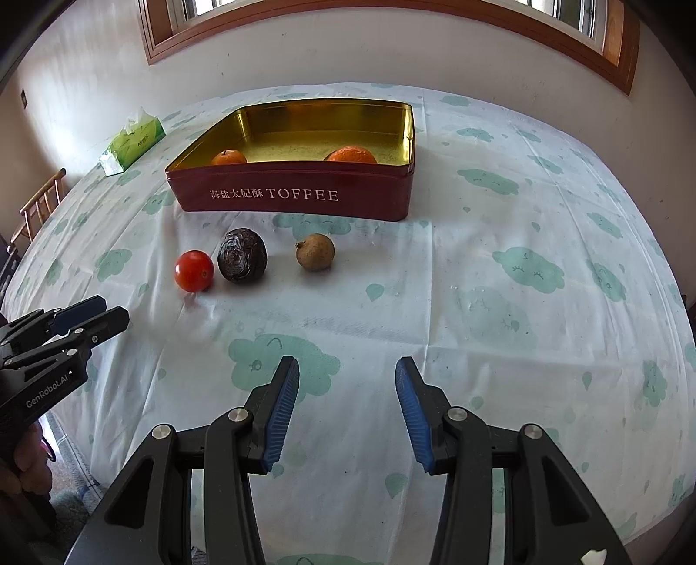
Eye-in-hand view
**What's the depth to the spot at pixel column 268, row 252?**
19.8 cm

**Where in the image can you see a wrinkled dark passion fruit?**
column 242, row 255

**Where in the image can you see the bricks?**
not in view

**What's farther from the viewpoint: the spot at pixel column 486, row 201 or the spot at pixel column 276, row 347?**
the spot at pixel column 486, row 201

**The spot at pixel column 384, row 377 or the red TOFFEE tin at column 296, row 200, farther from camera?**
the red TOFFEE tin at column 296, row 200

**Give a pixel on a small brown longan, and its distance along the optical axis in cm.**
column 316, row 251, 17.0 cm

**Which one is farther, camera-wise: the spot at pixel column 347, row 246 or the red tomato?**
the spot at pixel column 347, row 246

